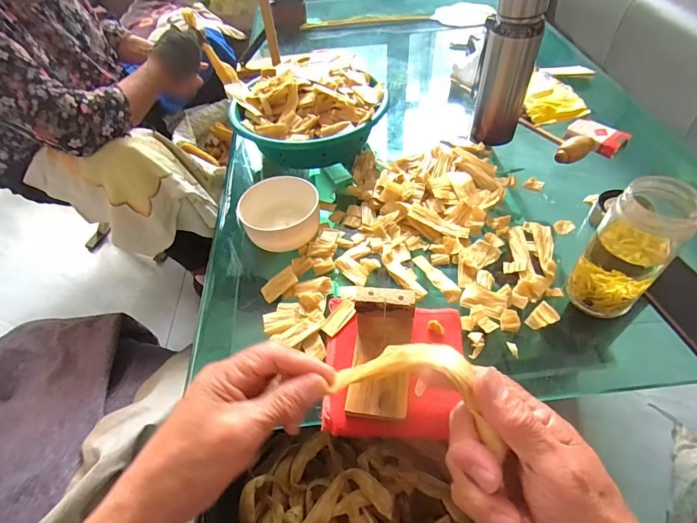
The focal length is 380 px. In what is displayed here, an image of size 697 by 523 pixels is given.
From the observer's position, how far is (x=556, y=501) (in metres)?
0.20

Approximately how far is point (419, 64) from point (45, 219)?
49.05 inches

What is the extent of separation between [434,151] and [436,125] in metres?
0.54

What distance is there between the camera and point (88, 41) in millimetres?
788

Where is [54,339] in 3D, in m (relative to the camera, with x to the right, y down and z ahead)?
(-0.608, 0.161, 0.792)

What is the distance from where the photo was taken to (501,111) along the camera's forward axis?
0.62 m

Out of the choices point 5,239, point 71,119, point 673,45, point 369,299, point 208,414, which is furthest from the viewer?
point 5,239

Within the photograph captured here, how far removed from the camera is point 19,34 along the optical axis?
632 mm

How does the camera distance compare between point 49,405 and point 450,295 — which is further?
point 49,405

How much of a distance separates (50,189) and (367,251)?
2.341ft

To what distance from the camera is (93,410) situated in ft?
2.00

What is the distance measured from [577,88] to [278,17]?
0.79 m

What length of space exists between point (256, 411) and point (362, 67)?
0.96m

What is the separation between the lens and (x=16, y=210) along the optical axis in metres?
1.32

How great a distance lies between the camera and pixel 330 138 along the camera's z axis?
0.58 m

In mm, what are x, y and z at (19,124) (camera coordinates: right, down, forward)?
(-551, -230, 643)

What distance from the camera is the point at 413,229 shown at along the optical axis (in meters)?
0.54

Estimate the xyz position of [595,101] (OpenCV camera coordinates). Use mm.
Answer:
(492, -319, 764)

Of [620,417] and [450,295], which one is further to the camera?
[620,417]

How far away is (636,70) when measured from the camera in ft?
3.46

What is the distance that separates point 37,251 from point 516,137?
148.0 centimetres

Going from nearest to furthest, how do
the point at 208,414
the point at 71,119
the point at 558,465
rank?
the point at 558,465 < the point at 208,414 < the point at 71,119

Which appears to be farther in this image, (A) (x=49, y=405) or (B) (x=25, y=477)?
(A) (x=49, y=405)
